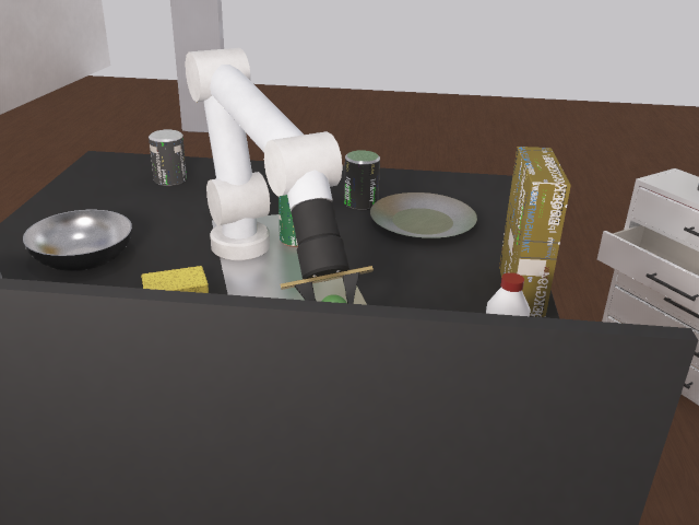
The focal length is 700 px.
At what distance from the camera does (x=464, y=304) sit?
1.177m

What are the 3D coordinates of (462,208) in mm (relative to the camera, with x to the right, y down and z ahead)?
(238, -114, 1478)

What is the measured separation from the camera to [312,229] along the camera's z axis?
0.997 m

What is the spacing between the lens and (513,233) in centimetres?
116.1

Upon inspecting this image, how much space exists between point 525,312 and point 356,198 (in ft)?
1.989

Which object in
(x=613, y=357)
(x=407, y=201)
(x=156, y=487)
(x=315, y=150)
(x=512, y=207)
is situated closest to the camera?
(x=613, y=357)

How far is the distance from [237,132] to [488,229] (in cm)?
54.4

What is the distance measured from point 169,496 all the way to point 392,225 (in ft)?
2.478

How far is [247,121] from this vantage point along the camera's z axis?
3.646ft

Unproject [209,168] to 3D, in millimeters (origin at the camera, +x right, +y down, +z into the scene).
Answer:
(-336, -223, 1679)

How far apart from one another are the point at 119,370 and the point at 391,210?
849 millimetres

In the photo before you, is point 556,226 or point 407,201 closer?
point 556,226

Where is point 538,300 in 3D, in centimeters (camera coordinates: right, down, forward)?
(30.6, 6.1, 113.4)

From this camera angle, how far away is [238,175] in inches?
48.99

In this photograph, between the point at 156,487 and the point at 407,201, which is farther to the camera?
the point at 407,201

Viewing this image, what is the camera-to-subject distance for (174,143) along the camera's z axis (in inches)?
60.54

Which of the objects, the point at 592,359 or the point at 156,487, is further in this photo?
the point at 156,487

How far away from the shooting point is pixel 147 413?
752 mm

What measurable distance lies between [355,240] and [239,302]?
70.7 centimetres

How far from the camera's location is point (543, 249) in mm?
1090

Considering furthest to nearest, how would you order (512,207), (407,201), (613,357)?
(407,201) > (512,207) > (613,357)

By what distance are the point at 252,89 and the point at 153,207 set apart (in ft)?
1.487

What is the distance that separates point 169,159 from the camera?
1.548m
